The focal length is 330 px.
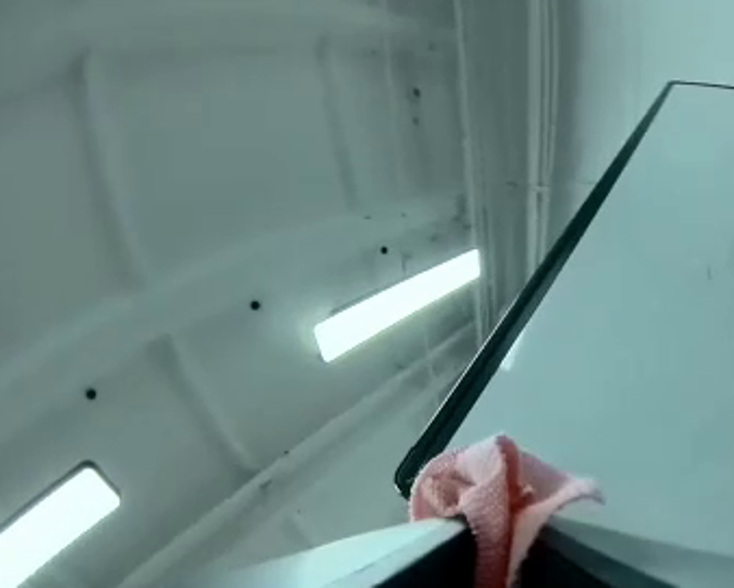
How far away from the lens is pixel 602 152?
209.9 cm

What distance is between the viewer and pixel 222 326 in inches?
79.77

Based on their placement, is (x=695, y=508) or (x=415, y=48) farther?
(x=415, y=48)

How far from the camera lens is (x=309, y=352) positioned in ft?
7.92

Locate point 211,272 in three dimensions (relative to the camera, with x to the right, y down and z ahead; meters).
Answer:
(-0.894, -0.137, 1.955)

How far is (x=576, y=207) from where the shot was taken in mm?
2432

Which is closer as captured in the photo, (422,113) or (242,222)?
(242,222)

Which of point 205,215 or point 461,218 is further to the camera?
point 461,218

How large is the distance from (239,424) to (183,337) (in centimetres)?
67.8

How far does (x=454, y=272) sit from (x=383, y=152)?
1.22 meters

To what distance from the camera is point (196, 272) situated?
190.5 centimetres

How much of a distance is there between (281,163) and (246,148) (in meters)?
0.23

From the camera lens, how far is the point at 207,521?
5.977ft

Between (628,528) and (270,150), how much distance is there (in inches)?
92.06

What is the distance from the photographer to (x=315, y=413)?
8.254 feet

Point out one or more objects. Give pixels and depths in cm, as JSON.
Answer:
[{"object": "cloth", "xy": [500, 545], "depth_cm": 6.9}]

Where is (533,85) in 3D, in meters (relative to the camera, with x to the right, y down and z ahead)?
(1.026, -1.502, 1.935)

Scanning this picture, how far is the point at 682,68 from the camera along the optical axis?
4.557 feet
